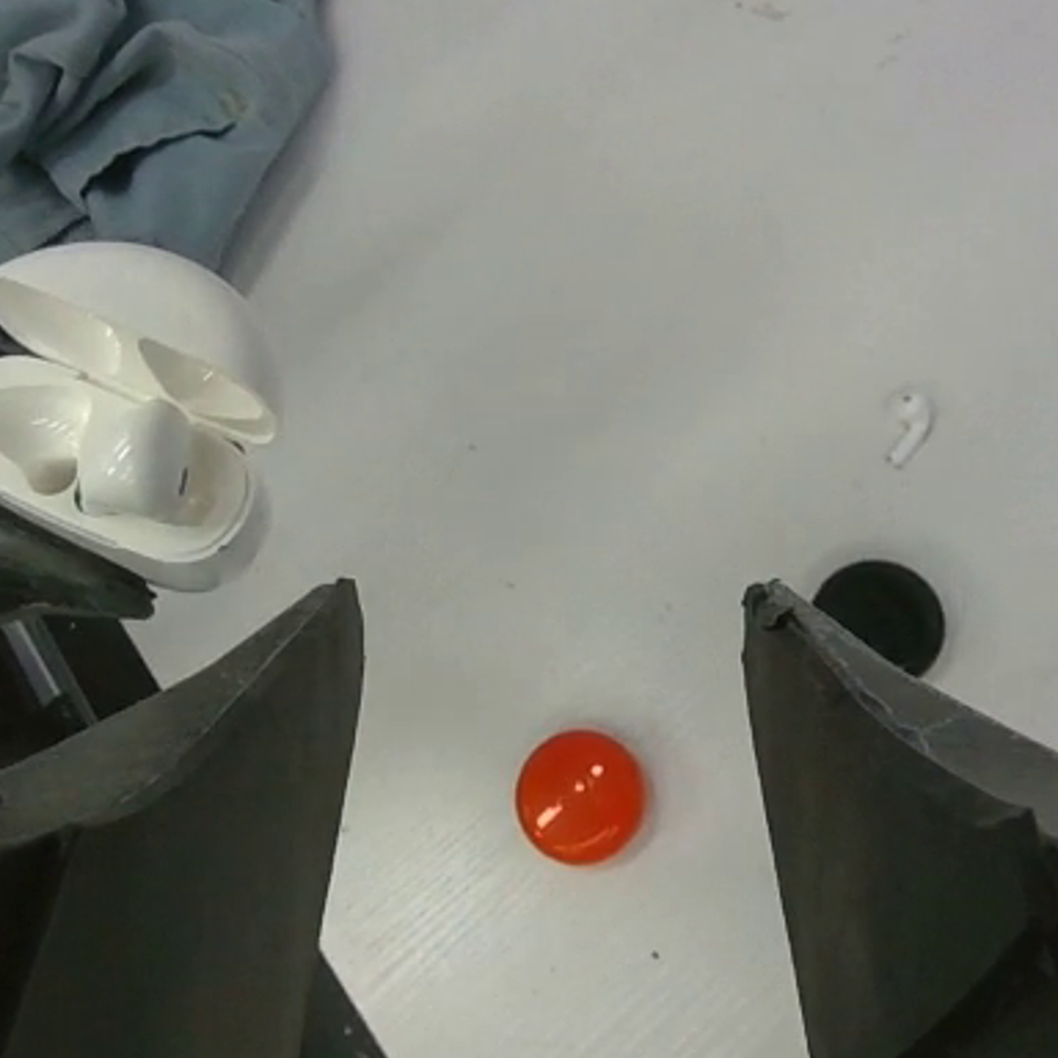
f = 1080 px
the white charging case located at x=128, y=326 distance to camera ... 14 centimeters.
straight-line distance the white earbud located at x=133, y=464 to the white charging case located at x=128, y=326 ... 2 centimeters.
